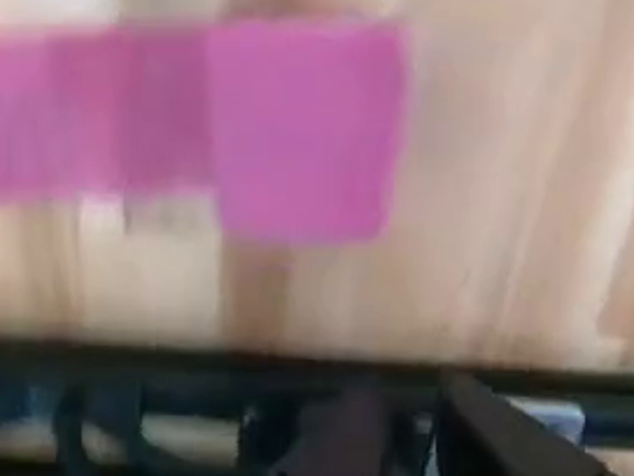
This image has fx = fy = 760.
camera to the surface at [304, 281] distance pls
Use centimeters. 25.5 cm
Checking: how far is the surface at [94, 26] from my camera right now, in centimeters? 22.0 cm
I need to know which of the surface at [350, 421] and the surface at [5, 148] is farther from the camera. the surface at [5, 148]
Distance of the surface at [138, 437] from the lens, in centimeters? 25.6 cm
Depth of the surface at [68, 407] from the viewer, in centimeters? 24.8 cm
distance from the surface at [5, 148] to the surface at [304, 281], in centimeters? 10.2 cm
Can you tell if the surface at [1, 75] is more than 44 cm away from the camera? no
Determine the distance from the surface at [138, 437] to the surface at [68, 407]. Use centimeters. 2.6 cm
